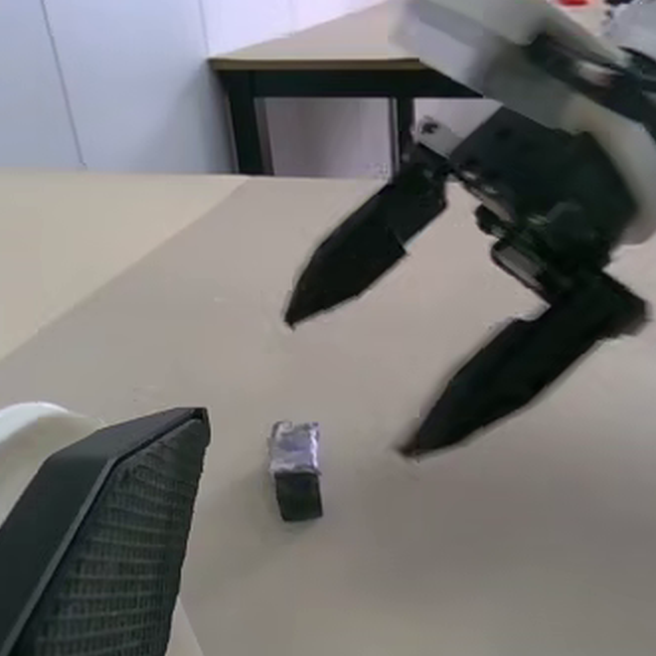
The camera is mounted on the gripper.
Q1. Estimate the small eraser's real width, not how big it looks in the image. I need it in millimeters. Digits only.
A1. 16

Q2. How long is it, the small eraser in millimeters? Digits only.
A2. 35

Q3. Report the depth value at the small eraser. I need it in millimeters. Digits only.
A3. 277

